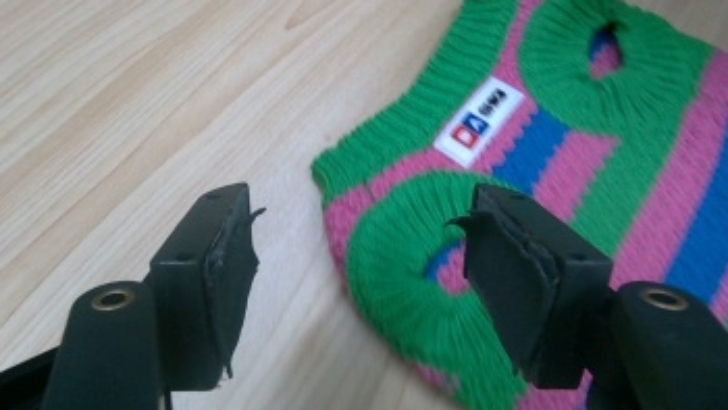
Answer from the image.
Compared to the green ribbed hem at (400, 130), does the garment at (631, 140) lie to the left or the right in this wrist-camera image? Right.
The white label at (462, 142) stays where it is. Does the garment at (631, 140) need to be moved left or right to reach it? Left.
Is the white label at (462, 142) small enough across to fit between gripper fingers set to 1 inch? Yes.
